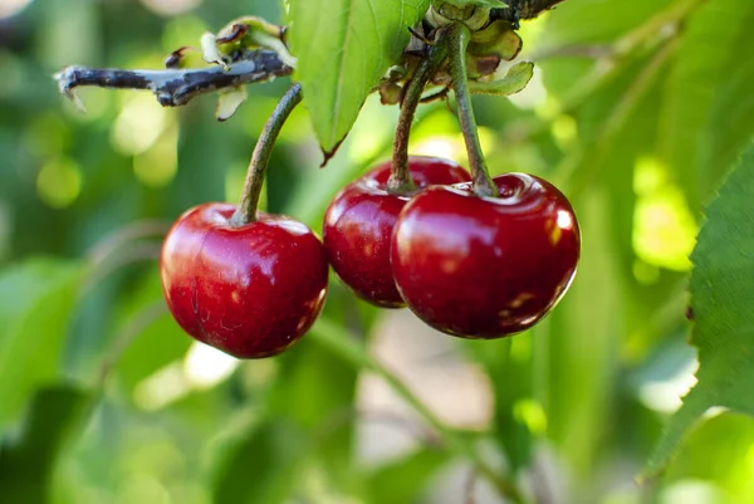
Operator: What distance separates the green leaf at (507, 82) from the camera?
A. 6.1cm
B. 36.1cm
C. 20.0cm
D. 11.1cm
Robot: C
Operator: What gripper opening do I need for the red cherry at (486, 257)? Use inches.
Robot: 0.9in
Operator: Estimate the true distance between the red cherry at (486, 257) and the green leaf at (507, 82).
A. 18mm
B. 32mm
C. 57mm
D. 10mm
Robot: B
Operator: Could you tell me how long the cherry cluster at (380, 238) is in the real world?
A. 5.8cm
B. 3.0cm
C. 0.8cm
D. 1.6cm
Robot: A
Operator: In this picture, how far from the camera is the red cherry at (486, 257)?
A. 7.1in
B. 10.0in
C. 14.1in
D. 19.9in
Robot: A
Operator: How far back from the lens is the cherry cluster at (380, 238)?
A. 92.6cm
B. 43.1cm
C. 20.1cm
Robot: C
